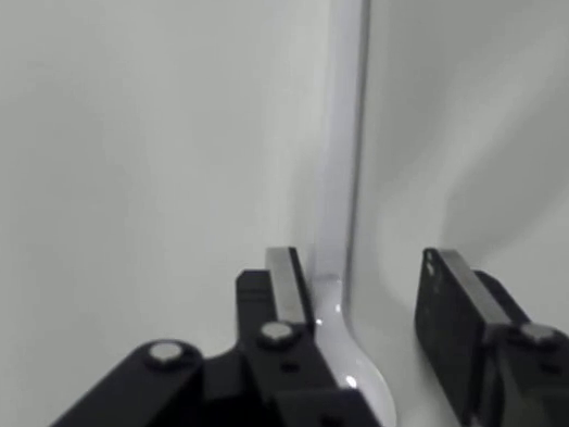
Depth to the white plastic spoon at x=345, y=57, please. [meters]
0.163 m

What is the distance between the camera and the surface at x=197, y=324? [meters]
0.179 m

In the actual world, the surface at x=197, y=324 is how far from the white plastic spoon at x=345, y=57? [meters]
0.072 m

what is distance of the surface at x=361, y=102 to the camera
[meters]
0.166 m

Determine whether the surface at x=143, y=118 is located at a distance greater than 0.24 m from the camera.
No

Between the surface at x=361, y=102 and the surface at x=121, y=163, how far is it? [meters]
0.055 m

